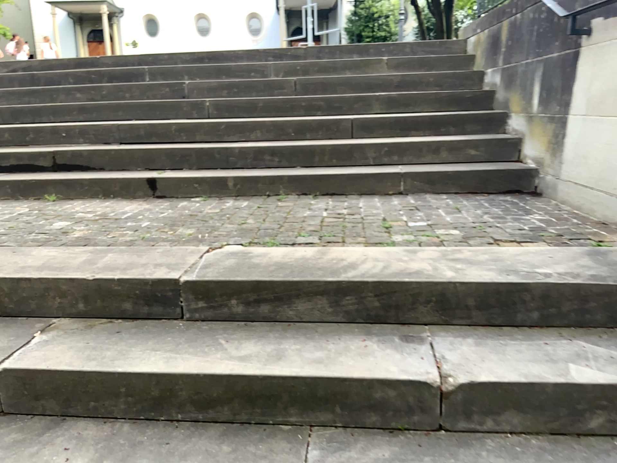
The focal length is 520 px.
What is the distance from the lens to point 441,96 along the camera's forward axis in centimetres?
383

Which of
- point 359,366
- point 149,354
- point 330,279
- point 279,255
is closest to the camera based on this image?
point 359,366

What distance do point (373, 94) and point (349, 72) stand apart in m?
0.38

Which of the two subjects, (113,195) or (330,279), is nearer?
(330,279)

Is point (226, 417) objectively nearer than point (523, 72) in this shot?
Yes

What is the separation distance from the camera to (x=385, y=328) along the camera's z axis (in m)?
1.58

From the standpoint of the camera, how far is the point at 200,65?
4.71 m

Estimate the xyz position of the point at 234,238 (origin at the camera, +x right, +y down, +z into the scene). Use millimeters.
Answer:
(-291, 29, 2170)

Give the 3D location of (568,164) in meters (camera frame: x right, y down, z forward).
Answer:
(1.33, -0.34, 2.59)

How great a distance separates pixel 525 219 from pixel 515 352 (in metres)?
1.00

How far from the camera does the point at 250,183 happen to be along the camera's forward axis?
3.21 meters

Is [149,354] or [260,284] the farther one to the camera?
[260,284]

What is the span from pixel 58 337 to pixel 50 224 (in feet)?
3.66

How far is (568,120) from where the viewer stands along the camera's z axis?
2.60 m

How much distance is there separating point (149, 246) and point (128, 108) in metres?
2.42

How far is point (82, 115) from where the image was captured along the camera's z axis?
412 centimetres

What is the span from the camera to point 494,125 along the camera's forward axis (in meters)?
3.41

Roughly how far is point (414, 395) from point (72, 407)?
0.92 metres

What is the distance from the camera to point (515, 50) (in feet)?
11.5

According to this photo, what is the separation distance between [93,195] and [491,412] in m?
2.59

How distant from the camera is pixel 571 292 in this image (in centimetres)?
152

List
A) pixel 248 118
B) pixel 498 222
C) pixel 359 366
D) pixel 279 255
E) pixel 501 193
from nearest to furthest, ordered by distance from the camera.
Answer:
pixel 359 366 < pixel 279 255 < pixel 498 222 < pixel 501 193 < pixel 248 118

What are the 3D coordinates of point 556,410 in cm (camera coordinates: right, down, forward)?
(61, 43, 125)
